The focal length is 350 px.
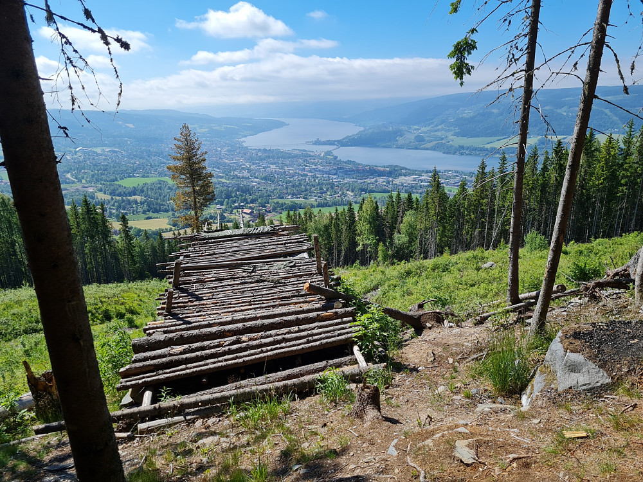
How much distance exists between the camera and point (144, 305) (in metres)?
22.5

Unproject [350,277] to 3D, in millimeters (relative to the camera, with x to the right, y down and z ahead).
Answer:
(1904, 2460, 23047)

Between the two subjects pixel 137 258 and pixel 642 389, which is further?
pixel 137 258

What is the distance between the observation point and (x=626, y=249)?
17062 millimetres

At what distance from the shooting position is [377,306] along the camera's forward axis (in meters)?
9.30

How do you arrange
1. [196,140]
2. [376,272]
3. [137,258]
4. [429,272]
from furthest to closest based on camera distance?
[137,258], [196,140], [376,272], [429,272]

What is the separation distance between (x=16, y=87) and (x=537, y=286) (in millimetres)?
14545

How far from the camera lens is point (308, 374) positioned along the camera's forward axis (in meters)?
7.29

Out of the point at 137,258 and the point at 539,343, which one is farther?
the point at 137,258

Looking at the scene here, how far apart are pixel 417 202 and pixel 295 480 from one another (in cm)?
7176

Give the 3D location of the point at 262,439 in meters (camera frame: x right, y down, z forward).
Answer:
(-0.87, 2.91, 5.06)

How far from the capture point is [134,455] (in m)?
5.07

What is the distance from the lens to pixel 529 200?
52.9m

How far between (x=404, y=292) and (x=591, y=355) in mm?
12880

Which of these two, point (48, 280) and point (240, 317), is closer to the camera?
point (48, 280)

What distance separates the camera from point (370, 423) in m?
5.02

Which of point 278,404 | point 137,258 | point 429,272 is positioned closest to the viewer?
point 278,404

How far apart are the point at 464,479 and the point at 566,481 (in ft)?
2.91

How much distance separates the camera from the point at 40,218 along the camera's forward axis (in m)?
2.65

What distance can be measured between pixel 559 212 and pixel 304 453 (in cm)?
593

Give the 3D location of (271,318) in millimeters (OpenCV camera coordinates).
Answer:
(-1326, 2036, 9102)

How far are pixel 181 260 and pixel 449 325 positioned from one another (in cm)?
1012

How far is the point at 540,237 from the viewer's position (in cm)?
2817
